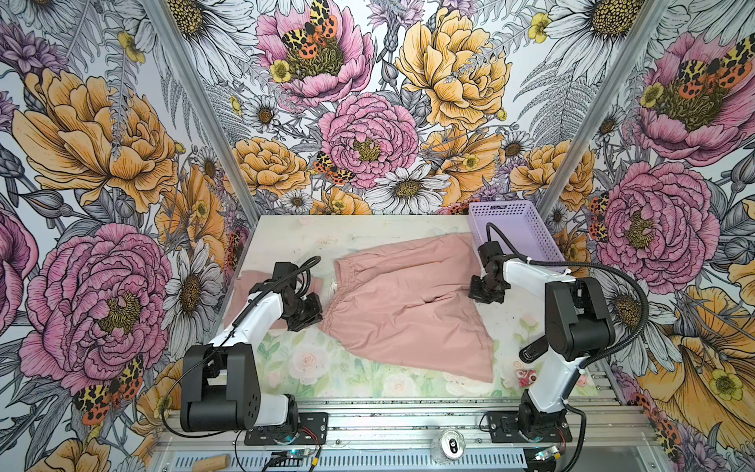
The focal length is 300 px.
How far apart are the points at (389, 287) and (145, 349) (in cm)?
63.4
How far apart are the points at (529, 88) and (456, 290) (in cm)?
65.4
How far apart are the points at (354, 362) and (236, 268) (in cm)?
59.8
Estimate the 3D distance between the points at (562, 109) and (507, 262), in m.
0.583
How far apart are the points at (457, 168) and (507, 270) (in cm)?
52.1
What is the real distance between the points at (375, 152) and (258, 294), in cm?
64.9
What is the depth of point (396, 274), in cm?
96.3
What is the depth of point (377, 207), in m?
1.244
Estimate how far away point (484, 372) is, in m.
0.839
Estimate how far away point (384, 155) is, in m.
1.057
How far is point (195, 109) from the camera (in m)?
0.882
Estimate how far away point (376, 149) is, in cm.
104.1
